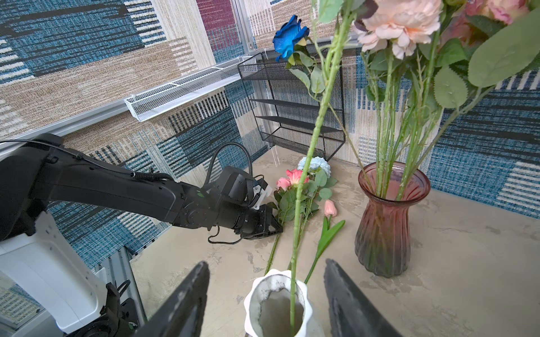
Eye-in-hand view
Prompt: Under 70 cm from my fingertips to the vase near (383,238)?
Response: yes

